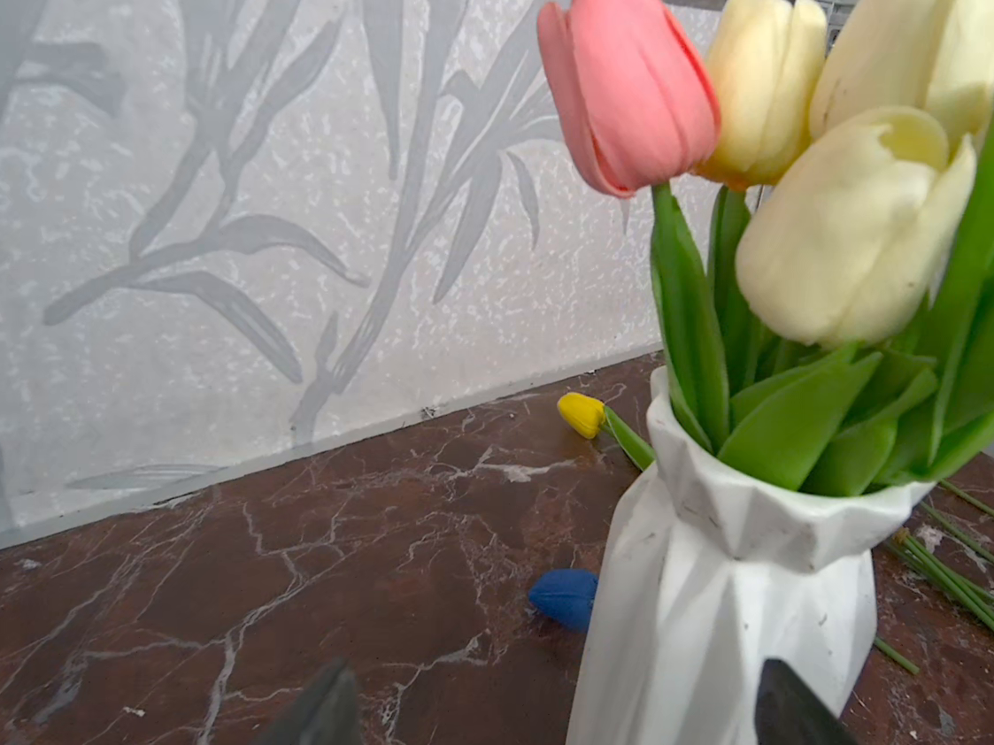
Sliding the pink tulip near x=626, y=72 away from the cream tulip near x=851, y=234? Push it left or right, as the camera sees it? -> Left.
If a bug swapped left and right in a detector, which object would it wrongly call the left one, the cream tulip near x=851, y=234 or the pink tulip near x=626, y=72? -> The cream tulip.
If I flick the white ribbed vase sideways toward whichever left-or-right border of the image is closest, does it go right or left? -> Right.
